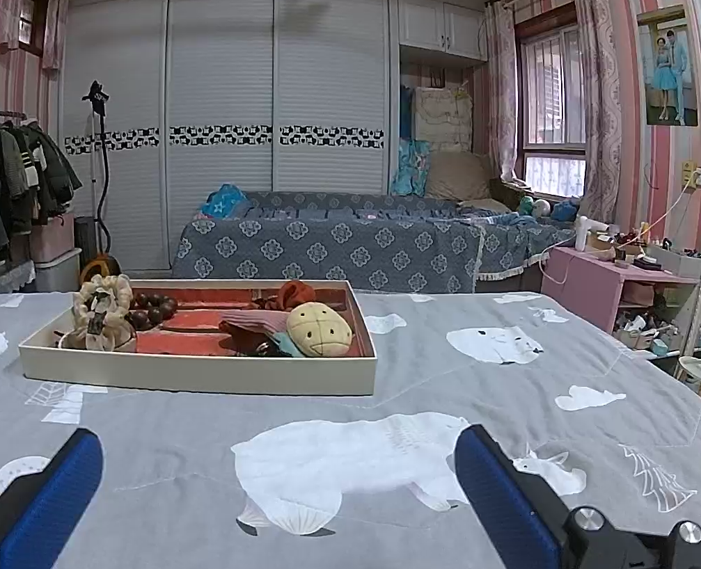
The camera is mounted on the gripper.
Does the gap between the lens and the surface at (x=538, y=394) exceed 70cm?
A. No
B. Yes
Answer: A
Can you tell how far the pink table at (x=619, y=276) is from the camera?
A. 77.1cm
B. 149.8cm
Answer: B
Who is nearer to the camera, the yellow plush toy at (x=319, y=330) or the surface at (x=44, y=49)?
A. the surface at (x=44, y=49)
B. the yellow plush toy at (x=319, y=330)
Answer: B
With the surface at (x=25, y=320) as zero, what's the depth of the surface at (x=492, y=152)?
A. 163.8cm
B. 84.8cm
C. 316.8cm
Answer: C
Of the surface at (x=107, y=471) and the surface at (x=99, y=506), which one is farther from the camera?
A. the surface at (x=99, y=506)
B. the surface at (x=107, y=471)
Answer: B
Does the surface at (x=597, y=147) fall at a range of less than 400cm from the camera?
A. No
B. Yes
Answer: B
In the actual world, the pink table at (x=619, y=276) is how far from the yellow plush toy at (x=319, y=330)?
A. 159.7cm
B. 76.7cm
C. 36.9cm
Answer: A
